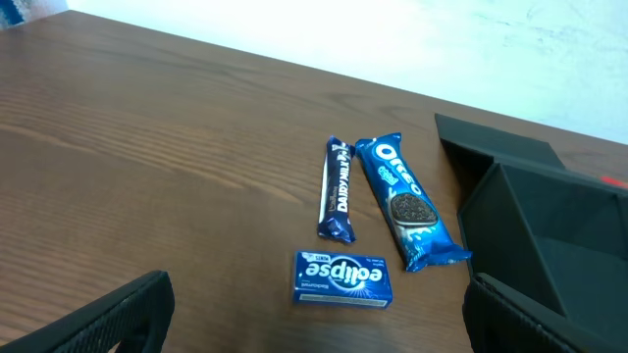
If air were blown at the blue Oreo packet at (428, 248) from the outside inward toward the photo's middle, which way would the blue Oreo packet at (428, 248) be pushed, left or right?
left
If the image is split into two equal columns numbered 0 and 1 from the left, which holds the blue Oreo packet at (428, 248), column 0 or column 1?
column 1
